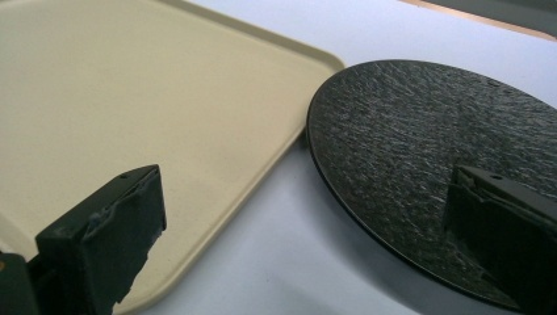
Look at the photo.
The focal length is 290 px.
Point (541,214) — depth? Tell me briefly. Approximately 2.4 inches.
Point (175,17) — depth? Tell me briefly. Approximately 12.7 inches.
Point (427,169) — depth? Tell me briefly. Approximately 7.6 inches.
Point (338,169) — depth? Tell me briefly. Approximately 6.8 inches.
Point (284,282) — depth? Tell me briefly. Approximately 5.8 inches.
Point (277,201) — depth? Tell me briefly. Approximately 7.0 inches.
